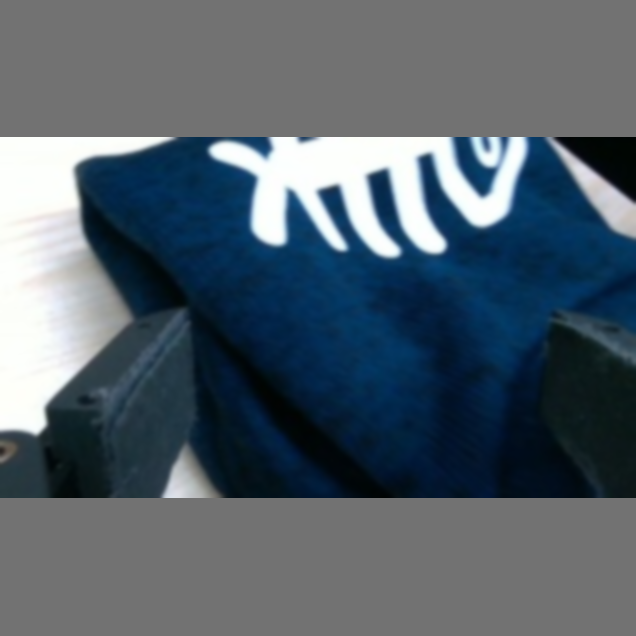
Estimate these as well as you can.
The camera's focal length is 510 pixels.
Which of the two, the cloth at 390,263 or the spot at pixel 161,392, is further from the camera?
The cloth at 390,263
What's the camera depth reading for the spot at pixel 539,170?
Roughly 214 millimeters
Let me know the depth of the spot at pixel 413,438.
Roughly 116 millimeters
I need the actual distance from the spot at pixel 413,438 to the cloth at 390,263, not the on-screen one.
Roughly 59 millimeters
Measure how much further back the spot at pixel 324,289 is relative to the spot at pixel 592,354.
Roughly 46 millimeters
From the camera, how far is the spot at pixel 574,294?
Roughly 159 millimeters
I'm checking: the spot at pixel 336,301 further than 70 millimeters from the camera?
Yes
